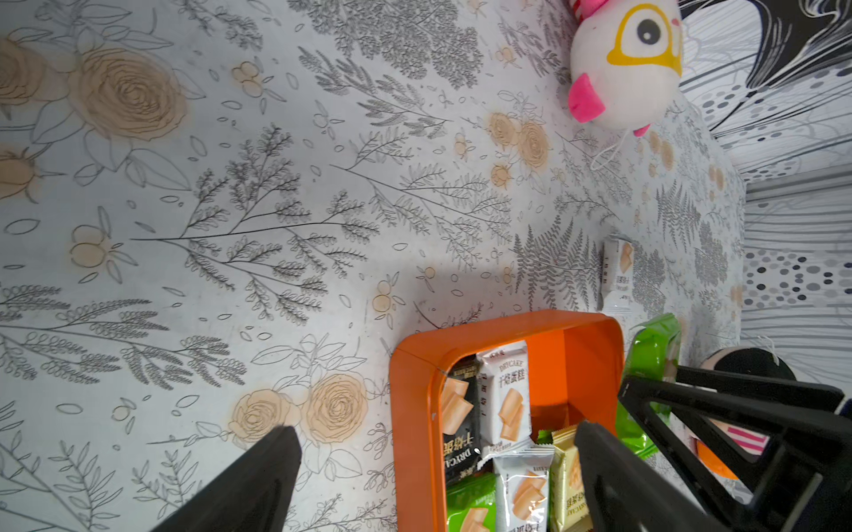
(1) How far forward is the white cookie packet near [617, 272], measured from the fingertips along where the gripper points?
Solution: 22.5 cm.
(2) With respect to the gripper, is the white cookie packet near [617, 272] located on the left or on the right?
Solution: Right.
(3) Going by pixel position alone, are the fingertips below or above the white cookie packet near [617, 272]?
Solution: Below.
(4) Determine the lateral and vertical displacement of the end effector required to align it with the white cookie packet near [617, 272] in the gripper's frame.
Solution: Right: 20.0 cm; down: 6.3 cm.
